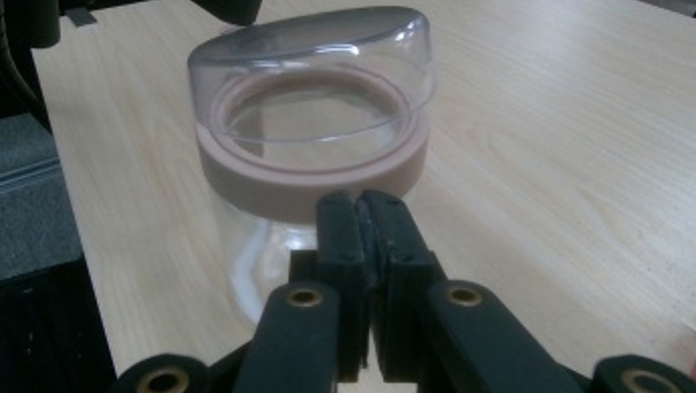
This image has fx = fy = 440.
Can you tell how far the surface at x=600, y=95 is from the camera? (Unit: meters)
0.349 m
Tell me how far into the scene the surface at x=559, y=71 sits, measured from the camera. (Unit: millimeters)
376 mm
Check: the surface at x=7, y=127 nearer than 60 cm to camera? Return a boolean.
False
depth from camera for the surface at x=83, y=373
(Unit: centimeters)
27.6 cm
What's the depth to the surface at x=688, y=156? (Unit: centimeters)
29.6 cm
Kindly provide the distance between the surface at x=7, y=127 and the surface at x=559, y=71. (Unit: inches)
62.8 in
